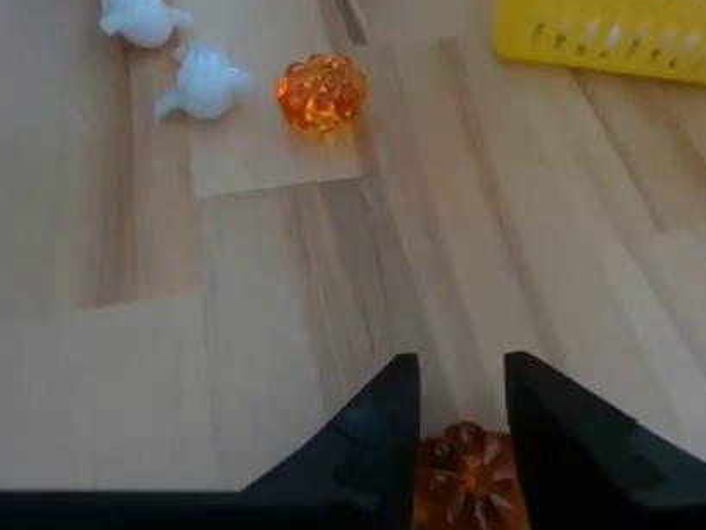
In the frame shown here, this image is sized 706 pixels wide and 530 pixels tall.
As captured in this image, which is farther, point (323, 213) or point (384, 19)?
point (384, 19)

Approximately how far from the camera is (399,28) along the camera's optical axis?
153 millimetres

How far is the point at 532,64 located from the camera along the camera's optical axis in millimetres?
150

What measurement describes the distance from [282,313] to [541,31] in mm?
101

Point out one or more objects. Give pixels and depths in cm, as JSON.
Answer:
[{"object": "orange pumpkin", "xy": [465, 484], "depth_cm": 9.1}]

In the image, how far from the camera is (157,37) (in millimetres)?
141

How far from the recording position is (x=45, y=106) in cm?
13.2

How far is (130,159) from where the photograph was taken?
126 millimetres

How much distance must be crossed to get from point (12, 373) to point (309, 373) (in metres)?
0.050

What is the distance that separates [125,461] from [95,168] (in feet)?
0.207

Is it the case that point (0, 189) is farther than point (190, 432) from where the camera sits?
Yes

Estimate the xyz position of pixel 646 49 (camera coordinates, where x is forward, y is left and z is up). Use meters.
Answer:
(0.144, -0.079, 0.058)

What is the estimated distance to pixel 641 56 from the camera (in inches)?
5.72

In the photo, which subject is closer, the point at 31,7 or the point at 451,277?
the point at 451,277

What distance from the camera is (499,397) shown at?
10.2 centimetres

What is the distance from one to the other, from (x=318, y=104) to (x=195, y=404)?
72mm

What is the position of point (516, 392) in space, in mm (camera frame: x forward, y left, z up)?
(92, -28, -21)

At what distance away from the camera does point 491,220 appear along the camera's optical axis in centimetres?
12.2
